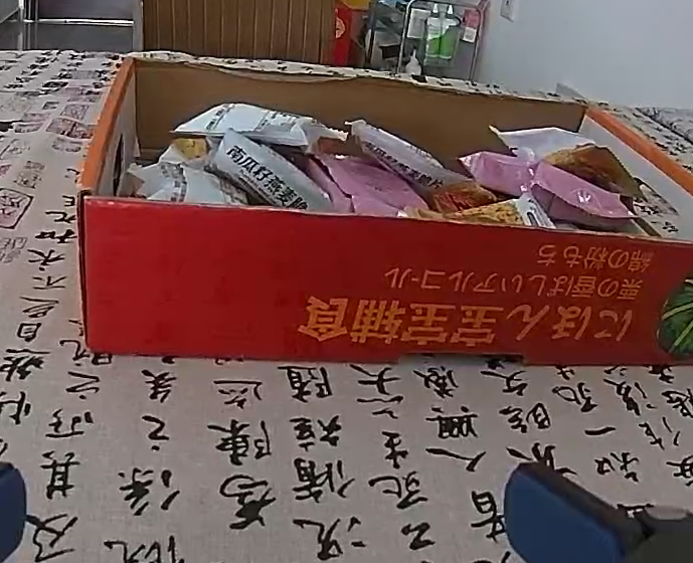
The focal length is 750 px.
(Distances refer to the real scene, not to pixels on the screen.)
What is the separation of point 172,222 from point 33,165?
235 mm

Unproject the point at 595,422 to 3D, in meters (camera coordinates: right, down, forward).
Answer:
(0.108, 0.060, 0.307)

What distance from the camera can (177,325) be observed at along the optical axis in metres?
0.29

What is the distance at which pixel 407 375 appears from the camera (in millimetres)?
317

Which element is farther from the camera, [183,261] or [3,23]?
[3,23]

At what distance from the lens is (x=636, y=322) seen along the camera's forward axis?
1.094 feet

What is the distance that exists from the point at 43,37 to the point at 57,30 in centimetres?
18.3

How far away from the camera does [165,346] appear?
0.969 ft

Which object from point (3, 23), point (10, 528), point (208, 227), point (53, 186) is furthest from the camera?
point (3, 23)

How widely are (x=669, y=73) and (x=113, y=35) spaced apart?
339.8cm

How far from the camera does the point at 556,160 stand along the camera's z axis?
1.315 feet

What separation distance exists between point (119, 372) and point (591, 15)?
5.379 feet

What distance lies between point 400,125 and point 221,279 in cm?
25.8

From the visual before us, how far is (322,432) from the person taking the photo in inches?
10.85

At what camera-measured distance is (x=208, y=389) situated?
287mm

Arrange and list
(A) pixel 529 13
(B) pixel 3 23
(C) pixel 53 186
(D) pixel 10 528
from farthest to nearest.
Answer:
1. (B) pixel 3 23
2. (A) pixel 529 13
3. (C) pixel 53 186
4. (D) pixel 10 528

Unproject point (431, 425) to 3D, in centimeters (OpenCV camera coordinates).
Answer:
(3.4, 5.6, 28.8)

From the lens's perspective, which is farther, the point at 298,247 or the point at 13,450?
the point at 298,247

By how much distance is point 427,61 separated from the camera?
216.3cm

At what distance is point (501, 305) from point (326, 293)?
76mm

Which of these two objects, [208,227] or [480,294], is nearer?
[208,227]

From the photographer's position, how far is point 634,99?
1.48m

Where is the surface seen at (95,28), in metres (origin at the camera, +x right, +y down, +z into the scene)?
(-1.453, -1.498, 4.078)
